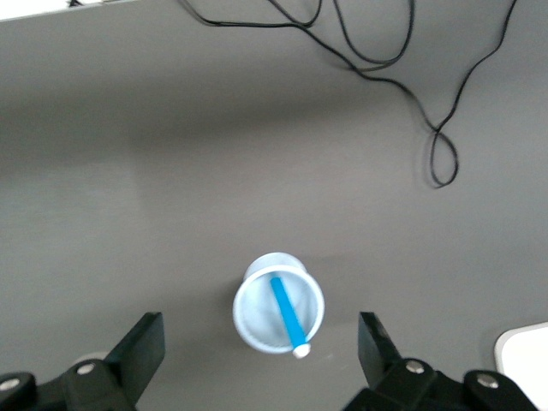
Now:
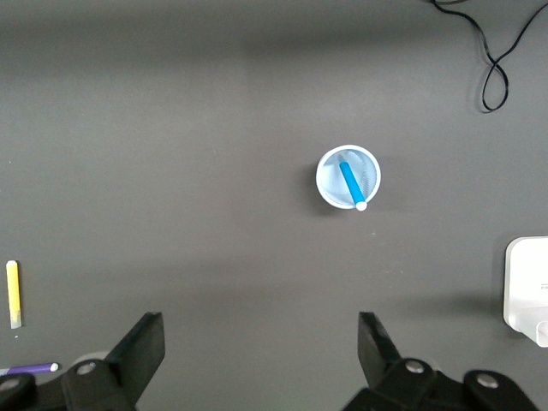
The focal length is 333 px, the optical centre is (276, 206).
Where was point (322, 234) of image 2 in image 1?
[263, 367]
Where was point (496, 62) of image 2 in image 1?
[438, 129]
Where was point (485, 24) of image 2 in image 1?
[418, 88]
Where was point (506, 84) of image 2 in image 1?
[454, 153]
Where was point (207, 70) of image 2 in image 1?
[84, 175]
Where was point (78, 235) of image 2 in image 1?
out of view
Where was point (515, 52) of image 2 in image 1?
[456, 116]
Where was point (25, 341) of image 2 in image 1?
out of view
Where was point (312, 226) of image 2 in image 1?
[248, 359]
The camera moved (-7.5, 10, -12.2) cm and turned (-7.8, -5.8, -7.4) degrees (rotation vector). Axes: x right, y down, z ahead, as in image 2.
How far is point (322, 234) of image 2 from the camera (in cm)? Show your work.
Same point in image 1: (263, 367)
Lens distortion: small
With the camera's turn undone = (263, 367) rotated by (7.8, 5.8, 7.4) degrees = (280, 313)
Parallax in y = 313 − 234 = 79 px
Pixels from centre = 313 − 206 = 107 px
Depth = (focal length × move down − pixels from centre × move ahead) ÷ parallax = (333 × 10 − 107 × (-12.2)) ÷ 79 = (3330 − (-1305.4)) ÷ 79 = 4635.4 ÷ 79 = 58.7 cm
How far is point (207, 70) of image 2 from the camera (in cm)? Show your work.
Same point in image 1: (84, 175)
Lens distortion: small
With the camera's turn undone = (84, 175) rotated by (7.8, 5.8, 7.4) degrees = (130, 109)
Parallax in x = 130 − 207 = -77 px
Pixels from centre = 130 − 276 = -146 px
Depth = (focal length × move right − pixels from centre × move ahead) ÷ parallax = (333 × (-7.5) − (-146) × (-12.2)) ÷ (-77) = (-2497.5 − 1781.2) ÷ (-77) = -4278.7 ÷ (-77) = 55.6 cm
